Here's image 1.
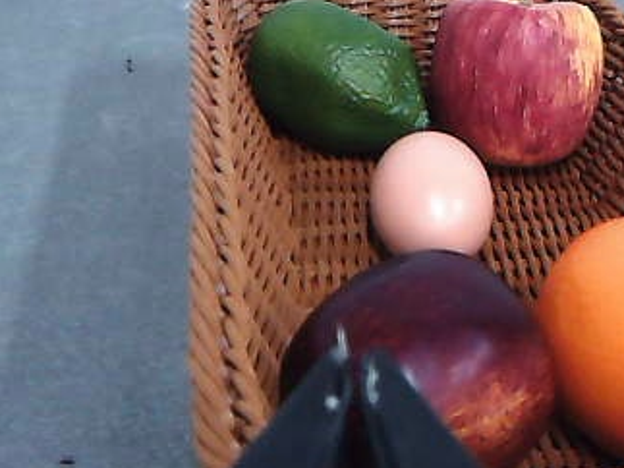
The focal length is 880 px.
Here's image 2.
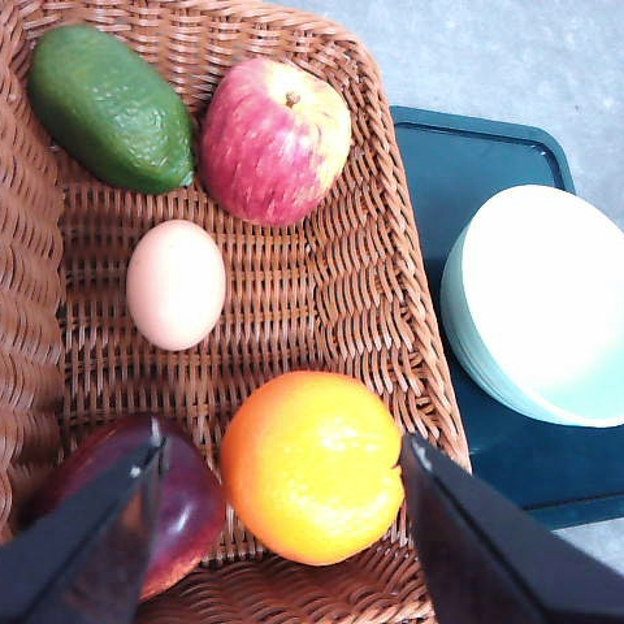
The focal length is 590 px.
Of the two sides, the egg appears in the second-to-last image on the right.
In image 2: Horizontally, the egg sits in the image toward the left.
